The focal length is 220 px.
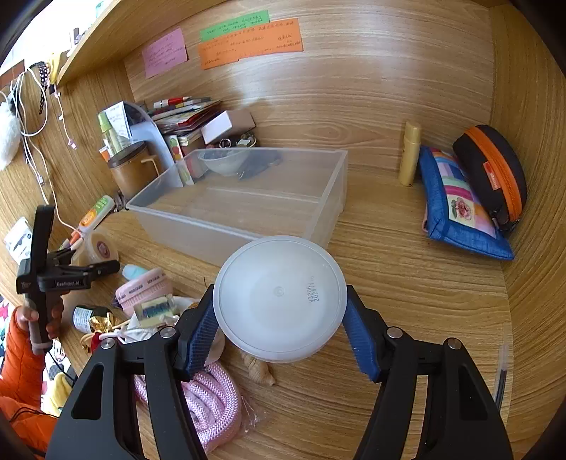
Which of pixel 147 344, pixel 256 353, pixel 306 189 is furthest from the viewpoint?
pixel 306 189

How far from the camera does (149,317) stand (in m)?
0.11

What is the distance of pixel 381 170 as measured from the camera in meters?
0.34

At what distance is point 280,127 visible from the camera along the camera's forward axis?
0.37 meters

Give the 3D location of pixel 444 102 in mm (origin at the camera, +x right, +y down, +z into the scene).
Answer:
(253, -204, 217)

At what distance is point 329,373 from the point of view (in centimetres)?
14.8

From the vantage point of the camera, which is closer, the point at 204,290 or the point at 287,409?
the point at 287,409

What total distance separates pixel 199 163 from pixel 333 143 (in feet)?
0.79

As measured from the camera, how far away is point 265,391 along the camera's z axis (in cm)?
14.3

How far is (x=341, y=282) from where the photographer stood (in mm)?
100

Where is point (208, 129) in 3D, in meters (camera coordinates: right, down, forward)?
(-0.127, -0.190, 0.345)

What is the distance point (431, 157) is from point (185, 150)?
0.41 metres

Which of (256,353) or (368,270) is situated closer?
(256,353)

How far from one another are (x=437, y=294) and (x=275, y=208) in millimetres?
233

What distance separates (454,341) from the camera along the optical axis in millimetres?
60

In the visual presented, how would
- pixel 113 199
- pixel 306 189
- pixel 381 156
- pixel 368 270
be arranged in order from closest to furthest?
pixel 368 270 → pixel 306 189 → pixel 381 156 → pixel 113 199

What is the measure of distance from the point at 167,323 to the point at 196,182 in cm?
29.9

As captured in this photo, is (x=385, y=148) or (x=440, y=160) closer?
(x=440, y=160)

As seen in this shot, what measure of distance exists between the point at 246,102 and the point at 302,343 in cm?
41.0

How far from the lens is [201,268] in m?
0.25

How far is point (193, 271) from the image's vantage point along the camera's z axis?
0.804ft

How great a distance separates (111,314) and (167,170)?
22.6cm

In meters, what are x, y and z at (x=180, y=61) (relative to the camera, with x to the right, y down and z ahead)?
(-0.208, -0.366, 0.315)
